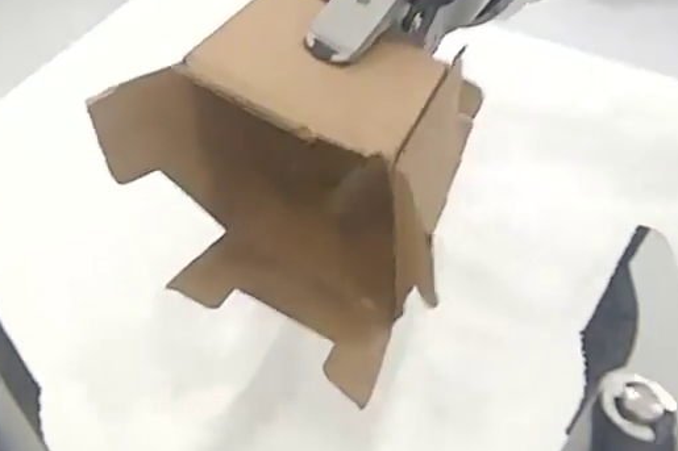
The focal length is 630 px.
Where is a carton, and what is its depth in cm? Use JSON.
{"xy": [324, 170], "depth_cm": 29.9}
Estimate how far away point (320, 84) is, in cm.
22.2
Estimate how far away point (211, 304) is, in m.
0.206
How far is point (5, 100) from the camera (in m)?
0.508
